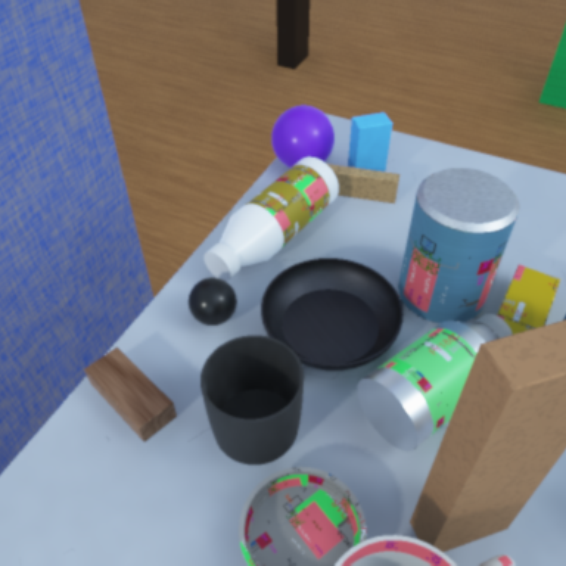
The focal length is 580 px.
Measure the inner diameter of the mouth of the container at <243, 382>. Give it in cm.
6.3 cm
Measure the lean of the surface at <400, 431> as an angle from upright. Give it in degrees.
0°
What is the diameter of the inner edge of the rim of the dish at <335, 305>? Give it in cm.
11.0 cm
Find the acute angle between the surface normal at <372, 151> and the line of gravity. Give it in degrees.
90°
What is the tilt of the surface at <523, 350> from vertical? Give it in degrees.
90°
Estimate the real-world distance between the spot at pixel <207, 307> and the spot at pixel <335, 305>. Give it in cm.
11.1 cm
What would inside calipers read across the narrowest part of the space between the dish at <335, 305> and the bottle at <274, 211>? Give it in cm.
2.5 cm
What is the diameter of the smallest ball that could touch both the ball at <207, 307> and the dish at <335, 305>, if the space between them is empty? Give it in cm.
2.1 cm
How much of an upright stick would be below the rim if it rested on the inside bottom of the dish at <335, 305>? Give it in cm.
2.2 cm
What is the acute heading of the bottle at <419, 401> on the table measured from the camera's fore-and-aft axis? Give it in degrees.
53°
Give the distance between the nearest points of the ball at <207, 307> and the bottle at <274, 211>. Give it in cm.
1.0 cm
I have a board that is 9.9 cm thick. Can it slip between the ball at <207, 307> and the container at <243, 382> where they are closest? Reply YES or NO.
NO
